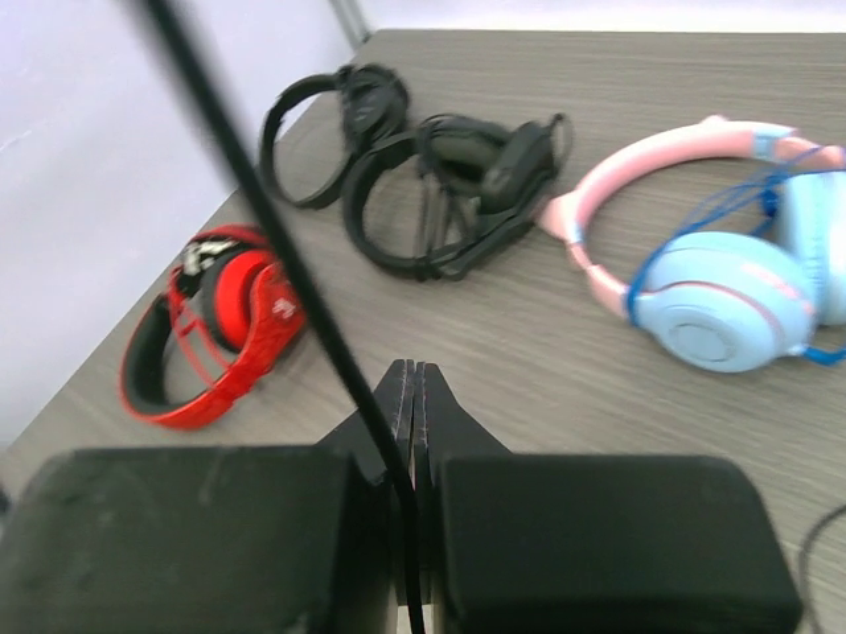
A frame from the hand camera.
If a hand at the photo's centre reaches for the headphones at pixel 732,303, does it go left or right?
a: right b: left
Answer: a
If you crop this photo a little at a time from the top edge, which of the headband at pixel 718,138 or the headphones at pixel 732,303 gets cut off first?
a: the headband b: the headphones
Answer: a
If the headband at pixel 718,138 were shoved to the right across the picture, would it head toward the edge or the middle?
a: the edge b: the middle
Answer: a
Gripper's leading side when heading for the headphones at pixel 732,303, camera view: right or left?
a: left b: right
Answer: b
